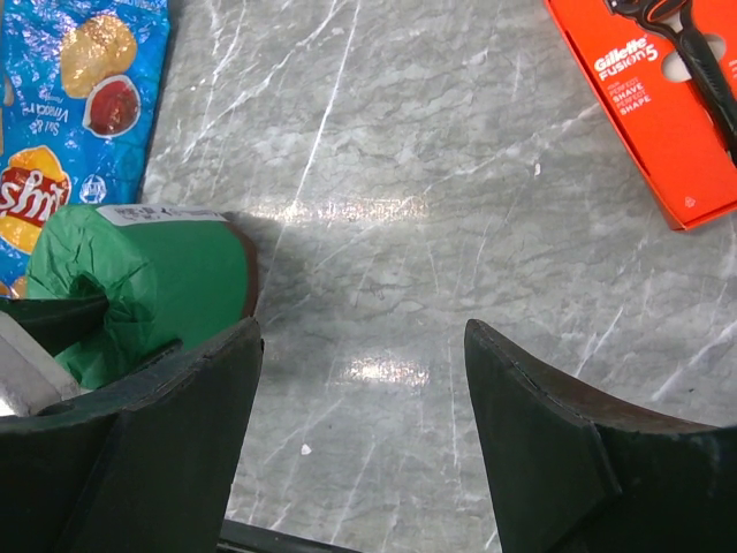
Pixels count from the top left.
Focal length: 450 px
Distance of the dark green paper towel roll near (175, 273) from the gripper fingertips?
15.9 centimetres
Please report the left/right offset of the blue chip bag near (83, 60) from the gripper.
25.0 centimetres to the left
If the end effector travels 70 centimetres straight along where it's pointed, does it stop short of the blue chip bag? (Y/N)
N
